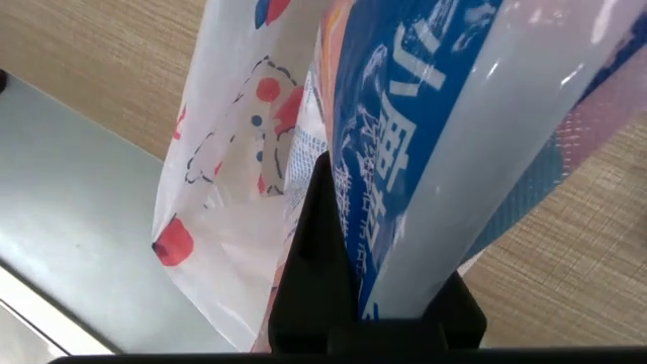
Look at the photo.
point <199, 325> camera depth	1.22 metres.
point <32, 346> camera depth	1.55 metres.
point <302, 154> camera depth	0.13 metres.
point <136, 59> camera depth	0.26 metres.
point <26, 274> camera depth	1.49 metres.
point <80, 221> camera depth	1.33 metres.
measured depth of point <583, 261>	0.18 metres.
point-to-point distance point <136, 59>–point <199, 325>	1.19 metres.
